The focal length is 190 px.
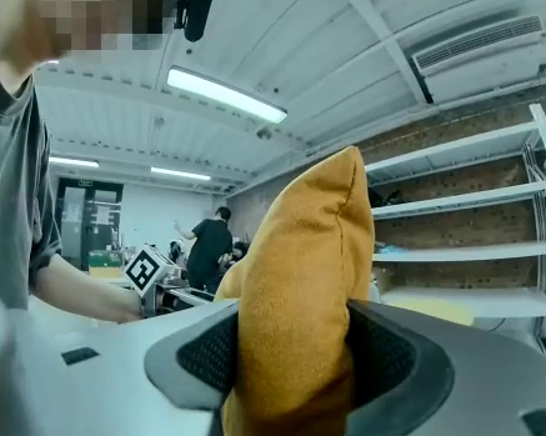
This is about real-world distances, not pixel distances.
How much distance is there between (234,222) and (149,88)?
4.204 metres

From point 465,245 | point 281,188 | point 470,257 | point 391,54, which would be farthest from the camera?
point 281,188

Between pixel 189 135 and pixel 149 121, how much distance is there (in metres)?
0.691

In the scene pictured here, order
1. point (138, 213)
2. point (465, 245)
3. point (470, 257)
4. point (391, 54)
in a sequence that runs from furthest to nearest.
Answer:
point (138, 213), point (465, 245), point (391, 54), point (470, 257)

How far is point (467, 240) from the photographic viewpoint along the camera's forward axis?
1291 millimetres

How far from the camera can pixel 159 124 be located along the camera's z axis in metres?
2.447

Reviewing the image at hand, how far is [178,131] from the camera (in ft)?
9.235

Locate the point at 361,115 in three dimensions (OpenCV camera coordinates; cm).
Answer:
(123.5, -146.6, 229.0)

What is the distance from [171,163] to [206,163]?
0.769 metres

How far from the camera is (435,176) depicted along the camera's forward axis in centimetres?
157.5

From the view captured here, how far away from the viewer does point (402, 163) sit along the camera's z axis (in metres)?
1.398

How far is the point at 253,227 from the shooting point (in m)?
4.718

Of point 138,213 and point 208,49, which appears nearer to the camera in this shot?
point 208,49

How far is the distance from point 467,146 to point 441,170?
0.610 m

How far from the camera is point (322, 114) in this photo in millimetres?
2380

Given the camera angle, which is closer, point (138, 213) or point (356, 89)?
point (356, 89)

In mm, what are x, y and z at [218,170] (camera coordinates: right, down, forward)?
(-1325, -1122, 4413)

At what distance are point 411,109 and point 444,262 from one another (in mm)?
1792

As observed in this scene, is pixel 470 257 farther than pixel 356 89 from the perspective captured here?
No

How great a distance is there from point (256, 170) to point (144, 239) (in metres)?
3.514

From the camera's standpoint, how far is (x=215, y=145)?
3359 mm

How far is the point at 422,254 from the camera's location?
1.227m

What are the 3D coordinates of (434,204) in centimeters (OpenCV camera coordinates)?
(122.1, -9.7, 113.7)
